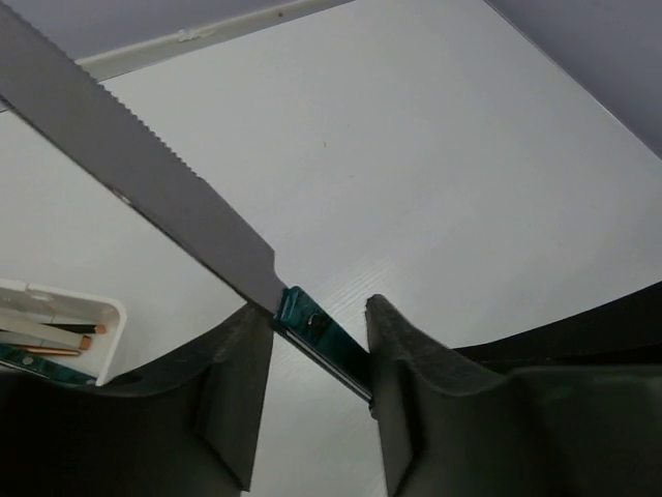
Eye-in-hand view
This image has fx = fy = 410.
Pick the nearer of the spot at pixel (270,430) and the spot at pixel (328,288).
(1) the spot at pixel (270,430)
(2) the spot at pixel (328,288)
1
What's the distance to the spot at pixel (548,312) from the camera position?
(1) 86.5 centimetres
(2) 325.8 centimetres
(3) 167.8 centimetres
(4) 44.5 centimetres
4
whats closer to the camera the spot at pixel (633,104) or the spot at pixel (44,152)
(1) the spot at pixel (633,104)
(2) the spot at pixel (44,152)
2
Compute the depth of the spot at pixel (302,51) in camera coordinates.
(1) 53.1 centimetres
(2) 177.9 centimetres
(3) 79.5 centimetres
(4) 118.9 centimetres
1
